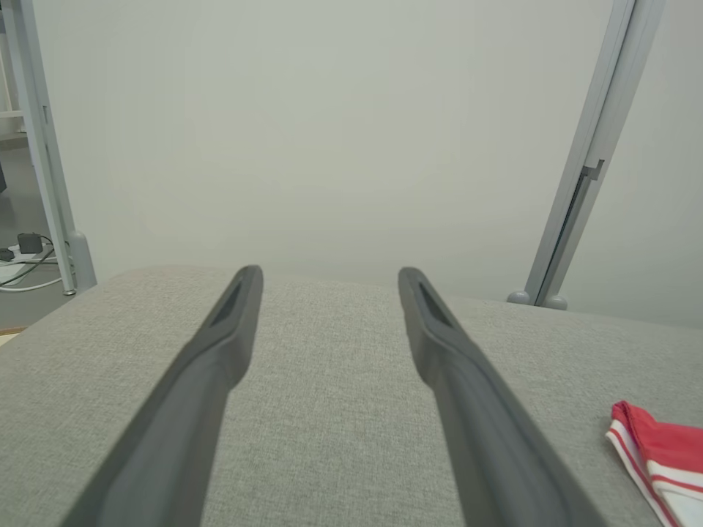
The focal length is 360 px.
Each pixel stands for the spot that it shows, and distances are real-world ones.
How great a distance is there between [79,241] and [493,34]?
0.968 metres

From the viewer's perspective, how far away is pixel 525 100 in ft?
1.899

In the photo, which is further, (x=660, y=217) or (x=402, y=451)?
(x=660, y=217)

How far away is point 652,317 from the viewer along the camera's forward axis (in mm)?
709

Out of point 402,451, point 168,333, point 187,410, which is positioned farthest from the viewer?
point 168,333

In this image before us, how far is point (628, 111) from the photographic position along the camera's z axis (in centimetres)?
56.5

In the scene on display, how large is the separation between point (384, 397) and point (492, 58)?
1.800 feet

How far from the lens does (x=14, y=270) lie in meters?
1.061

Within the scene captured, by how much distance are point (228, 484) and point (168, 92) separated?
68.4 cm

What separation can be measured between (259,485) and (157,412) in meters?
0.174

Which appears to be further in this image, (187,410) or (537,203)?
(537,203)

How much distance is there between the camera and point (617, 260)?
0.672m

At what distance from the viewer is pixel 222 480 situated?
0.671ft

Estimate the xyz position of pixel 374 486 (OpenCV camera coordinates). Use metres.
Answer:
(0.013, 0.128, 0.209)

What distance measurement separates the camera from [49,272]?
3.556ft

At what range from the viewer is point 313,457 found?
0.222m

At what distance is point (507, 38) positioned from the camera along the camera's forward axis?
54.4cm

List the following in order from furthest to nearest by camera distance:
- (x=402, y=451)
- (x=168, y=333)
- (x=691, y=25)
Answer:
(x=691, y=25)
(x=168, y=333)
(x=402, y=451)

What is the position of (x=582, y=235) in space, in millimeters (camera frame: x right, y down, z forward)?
(423, -52, 662)

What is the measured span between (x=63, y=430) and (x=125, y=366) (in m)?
0.064

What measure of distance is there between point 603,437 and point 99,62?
904 mm

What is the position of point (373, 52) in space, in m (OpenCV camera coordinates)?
(0.037, -0.346, 0.577)

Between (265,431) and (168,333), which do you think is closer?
(265,431)
